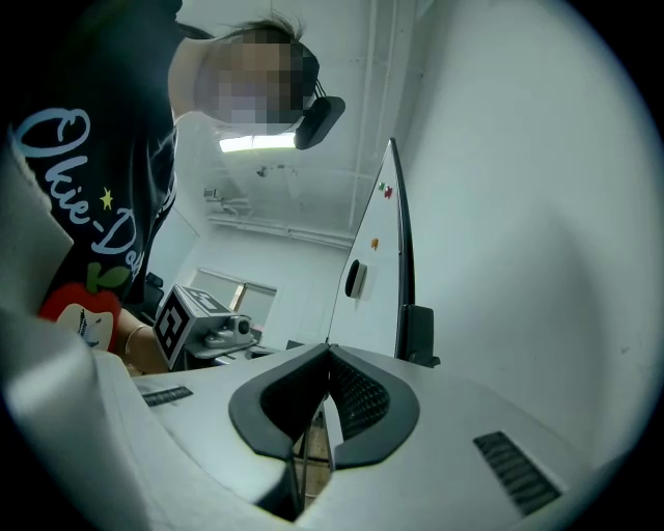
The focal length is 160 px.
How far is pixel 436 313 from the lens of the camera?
59.6 cm

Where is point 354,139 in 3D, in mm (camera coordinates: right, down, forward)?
(267, -1542, 1646)

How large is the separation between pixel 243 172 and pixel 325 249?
1.956m

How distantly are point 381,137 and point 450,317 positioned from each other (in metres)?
1.866

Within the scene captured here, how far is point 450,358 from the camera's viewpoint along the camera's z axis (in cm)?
41.7

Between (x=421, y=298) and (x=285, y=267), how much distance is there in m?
2.187

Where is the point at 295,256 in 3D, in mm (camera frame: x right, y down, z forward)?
(-641, -115, 2630)

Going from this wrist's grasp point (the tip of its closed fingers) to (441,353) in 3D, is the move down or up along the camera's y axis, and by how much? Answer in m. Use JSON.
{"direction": "down", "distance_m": 0.286}

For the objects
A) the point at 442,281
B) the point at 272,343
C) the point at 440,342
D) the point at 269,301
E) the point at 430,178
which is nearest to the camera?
the point at 440,342

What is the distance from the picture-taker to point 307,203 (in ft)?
8.674

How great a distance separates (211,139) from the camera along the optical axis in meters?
1.682

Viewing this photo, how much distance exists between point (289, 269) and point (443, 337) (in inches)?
91.91

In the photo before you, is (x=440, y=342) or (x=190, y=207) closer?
(x=440, y=342)

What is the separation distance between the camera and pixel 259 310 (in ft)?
7.554

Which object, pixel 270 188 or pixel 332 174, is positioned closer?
pixel 332 174

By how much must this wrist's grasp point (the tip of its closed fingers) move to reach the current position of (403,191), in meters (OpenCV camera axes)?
(0.128, -0.178, 0.138)

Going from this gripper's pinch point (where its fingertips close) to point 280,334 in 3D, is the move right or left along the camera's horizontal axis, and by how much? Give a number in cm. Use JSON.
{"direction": "left", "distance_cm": 73.6}

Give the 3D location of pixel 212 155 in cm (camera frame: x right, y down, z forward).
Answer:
(-200.0, -180.1, 191.0)

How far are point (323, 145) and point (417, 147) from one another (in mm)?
1217

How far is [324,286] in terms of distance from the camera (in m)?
2.379

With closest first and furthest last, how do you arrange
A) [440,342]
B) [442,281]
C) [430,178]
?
1. [440,342]
2. [442,281]
3. [430,178]

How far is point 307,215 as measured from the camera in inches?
112.09

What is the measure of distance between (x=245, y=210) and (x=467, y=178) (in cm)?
319.5

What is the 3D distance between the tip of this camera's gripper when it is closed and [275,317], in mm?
2359

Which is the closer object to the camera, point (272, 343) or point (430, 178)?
point (430, 178)

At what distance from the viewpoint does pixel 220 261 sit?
103.21 inches

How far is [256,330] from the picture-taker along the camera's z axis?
6.924ft
